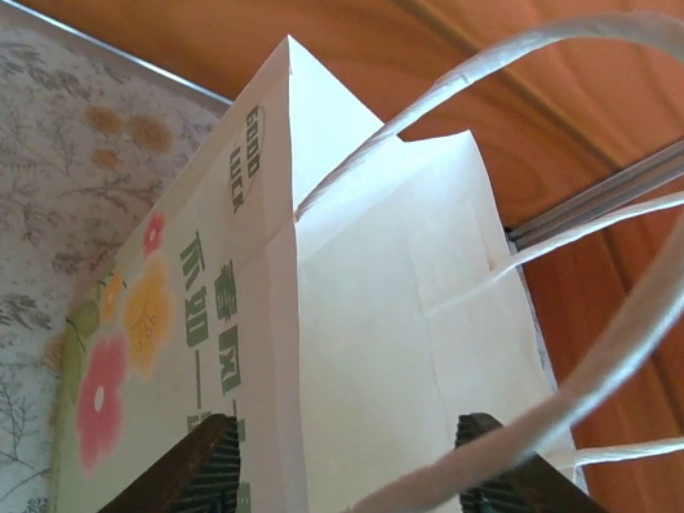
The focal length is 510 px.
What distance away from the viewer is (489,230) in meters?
0.205

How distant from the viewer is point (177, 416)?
0.174m

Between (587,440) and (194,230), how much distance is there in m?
0.725

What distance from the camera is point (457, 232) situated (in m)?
0.213

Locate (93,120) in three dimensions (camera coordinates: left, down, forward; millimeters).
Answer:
(206, -113, 416)

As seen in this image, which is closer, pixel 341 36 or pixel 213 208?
pixel 213 208

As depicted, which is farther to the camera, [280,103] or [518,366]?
[518,366]

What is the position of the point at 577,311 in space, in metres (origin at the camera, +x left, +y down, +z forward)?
(-0.369, 0.086, 0.786)

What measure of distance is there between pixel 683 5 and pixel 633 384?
0.478 meters

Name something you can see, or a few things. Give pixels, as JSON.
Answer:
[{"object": "paper bag", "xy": [365, 343]}]

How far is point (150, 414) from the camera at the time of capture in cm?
19.3

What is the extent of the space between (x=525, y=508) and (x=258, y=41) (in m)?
0.522

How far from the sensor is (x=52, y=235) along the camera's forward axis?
0.353m

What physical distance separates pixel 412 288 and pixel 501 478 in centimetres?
15.4

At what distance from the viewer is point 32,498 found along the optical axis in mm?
281

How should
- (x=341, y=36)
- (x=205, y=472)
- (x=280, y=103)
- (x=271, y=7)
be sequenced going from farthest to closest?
(x=341, y=36) > (x=271, y=7) > (x=280, y=103) > (x=205, y=472)

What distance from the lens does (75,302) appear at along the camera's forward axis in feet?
1.127

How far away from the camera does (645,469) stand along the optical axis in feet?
2.162
